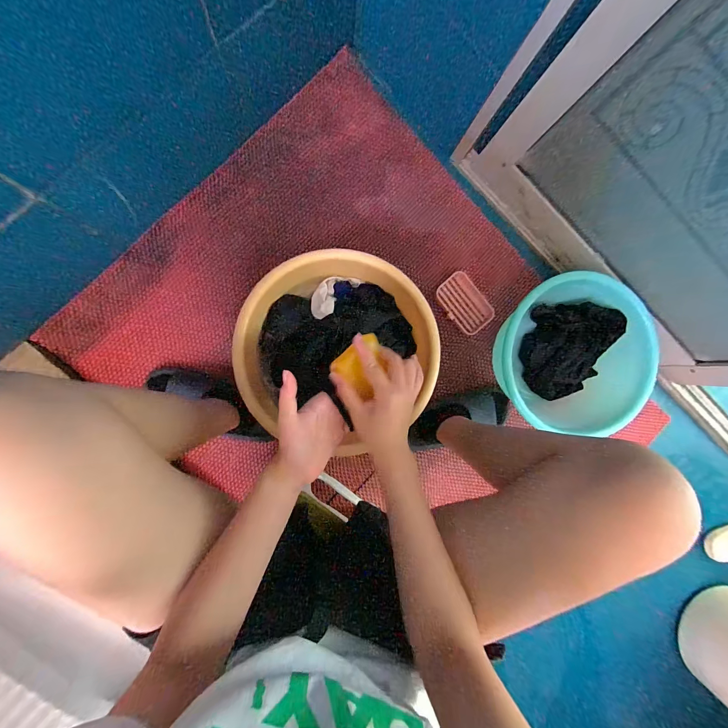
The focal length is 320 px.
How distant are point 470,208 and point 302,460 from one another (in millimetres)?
681

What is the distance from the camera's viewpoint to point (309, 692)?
0.772 ft

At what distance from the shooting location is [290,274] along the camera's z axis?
0.57 metres

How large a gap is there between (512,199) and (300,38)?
51.3cm

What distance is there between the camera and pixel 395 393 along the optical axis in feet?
1.20

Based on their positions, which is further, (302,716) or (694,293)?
(694,293)

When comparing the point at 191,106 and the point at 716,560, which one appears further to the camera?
the point at 716,560

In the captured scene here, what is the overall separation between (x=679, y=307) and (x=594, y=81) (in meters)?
0.46

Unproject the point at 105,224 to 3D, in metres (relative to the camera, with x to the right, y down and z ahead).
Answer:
(-0.447, -0.242, 0.546)

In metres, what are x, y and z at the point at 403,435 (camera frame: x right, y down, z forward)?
(0.045, 0.082, 0.369)

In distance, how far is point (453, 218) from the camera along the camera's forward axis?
30.18 inches

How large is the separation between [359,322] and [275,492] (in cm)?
38.4

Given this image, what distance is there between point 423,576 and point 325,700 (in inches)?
5.43

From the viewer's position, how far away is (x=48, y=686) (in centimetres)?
60.3

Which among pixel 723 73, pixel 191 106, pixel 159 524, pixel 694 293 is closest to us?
pixel 159 524

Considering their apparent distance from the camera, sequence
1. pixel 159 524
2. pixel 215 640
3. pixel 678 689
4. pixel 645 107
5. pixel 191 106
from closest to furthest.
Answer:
pixel 215 640 < pixel 159 524 < pixel 645 107 < pixel 191 106 < pixel 678 689

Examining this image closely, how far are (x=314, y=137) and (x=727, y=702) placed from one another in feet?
4.95

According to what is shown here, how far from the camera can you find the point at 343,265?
0.60 metres

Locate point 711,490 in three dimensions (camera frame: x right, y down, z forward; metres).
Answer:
(0.892, 0.326, 0.836)

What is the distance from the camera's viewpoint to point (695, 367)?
70.7 cm

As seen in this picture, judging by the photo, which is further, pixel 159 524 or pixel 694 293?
pixel 694 293

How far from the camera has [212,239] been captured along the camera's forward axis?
27.81 inches

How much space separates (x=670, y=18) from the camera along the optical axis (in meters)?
0.37
